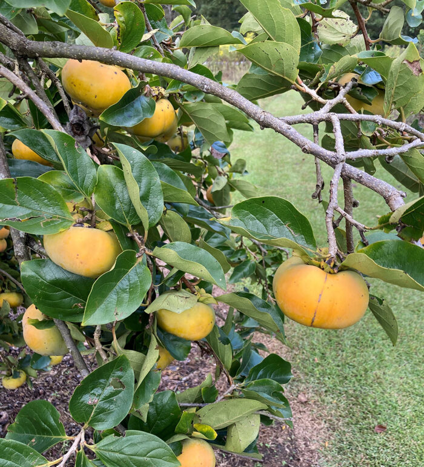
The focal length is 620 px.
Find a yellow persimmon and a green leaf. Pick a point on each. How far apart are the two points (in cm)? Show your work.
Yellow persimmon: at (83, 250), depth ≈ 54.8 cm
Green leaf: at (271, 223), depth ≈ 54.1 cm
Difference in the image plane ≈ 16.8 cm
Depth difference = 54.8 - 54.1 = 0.7 cm
Straight-line distance = sqrt(difference in the image plane^2 + depth difference^2) = sqrt(16.8^2 + 0.7^2) = 16.8 cm
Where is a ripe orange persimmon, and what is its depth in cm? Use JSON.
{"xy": [320, 295], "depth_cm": 53.2}
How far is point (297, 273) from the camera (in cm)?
54.5
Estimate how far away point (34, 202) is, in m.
0.553
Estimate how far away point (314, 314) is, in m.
0.541
